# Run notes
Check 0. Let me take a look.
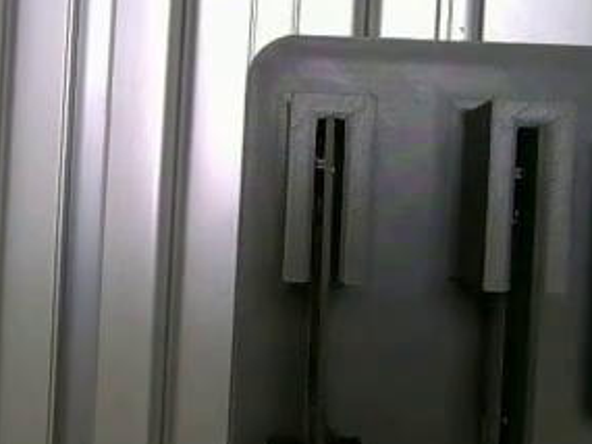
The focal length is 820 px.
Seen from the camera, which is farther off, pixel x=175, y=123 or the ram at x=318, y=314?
Pixel x=175, y=123.
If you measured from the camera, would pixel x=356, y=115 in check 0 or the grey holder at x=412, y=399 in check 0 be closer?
Pixel x=356, y=115 in check 0.
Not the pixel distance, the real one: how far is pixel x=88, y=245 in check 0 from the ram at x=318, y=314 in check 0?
2.3 in.
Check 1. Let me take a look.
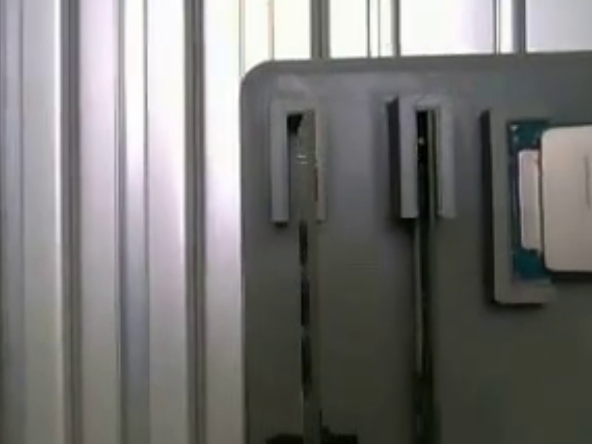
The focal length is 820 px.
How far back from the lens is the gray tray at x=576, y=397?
10.0 in.
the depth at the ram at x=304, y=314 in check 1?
9.8 in.
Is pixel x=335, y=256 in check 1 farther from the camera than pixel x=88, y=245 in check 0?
Yes.
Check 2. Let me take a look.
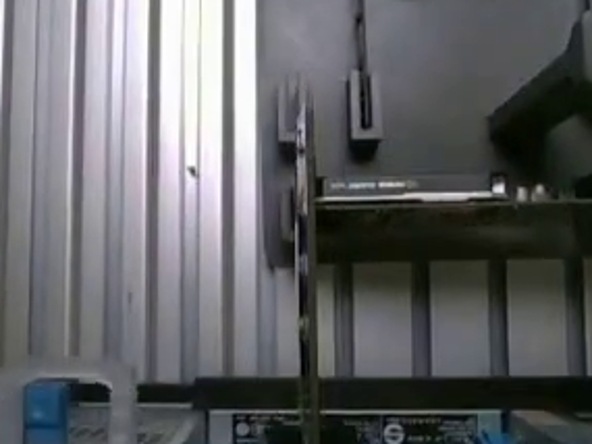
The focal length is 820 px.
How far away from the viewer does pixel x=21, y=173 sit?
16.7 in.
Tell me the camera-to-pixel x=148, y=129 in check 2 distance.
17.0 in.
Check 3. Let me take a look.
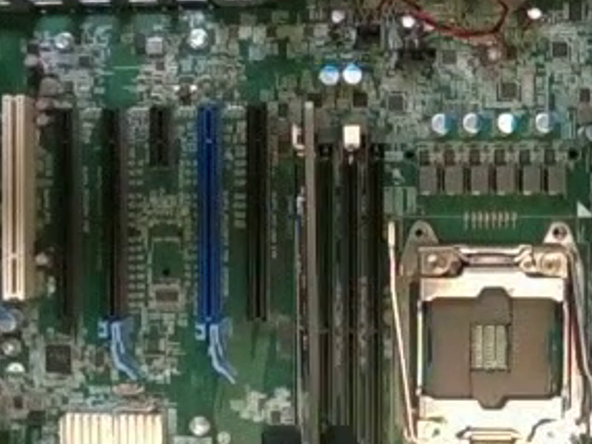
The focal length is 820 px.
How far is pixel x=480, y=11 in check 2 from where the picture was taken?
17.0 in.
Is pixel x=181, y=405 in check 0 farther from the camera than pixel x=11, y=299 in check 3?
No.
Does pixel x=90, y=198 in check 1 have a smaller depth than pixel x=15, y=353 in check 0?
No.
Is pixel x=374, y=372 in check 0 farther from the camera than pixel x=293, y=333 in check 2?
No.
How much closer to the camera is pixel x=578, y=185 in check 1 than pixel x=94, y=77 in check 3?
4.2 in.
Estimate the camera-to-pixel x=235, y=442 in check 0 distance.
6.9 in.
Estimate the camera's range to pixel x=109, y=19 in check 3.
13.6 in.
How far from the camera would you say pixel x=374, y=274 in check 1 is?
9.9 in.
